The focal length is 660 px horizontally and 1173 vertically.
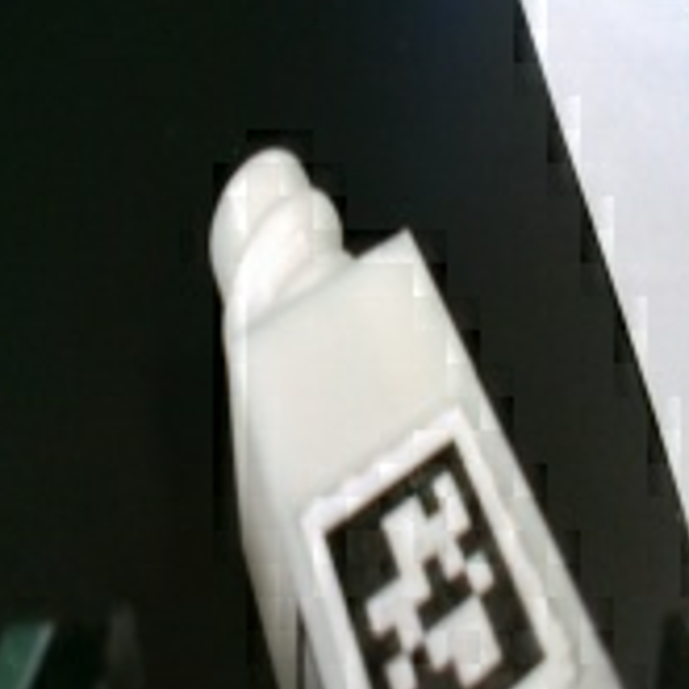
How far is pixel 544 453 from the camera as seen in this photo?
0.12 m

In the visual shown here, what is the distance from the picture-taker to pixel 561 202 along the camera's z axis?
15.1cm

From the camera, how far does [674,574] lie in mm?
115

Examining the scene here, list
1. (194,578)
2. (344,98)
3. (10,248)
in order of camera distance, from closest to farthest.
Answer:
(194,578) → (10,248) → (344,98)

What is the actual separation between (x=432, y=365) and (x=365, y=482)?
14 mm

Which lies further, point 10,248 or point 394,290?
point 10,248

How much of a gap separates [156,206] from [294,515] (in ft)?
0.27

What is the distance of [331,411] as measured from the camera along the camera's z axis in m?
0.09

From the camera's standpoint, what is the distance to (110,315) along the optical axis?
134 millimetres

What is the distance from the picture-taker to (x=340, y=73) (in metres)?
0.17

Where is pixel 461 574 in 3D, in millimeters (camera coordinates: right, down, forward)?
(13, 15, 76)

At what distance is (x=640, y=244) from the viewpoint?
0.482ft

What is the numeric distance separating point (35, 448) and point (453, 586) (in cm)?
8.2

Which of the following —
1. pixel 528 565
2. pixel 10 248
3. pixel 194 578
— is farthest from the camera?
pixel 10 248

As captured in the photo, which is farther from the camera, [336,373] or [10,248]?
[10,248]

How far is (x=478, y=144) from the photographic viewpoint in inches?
6.24

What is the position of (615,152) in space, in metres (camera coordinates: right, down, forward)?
(0.066, -0.026, 0.159)

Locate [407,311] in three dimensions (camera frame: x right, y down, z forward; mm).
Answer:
(9, -3, 92)

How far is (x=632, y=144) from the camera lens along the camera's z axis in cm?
16.1

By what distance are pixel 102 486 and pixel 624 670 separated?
9.0cm

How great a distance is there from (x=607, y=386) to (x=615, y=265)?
0.02 metres
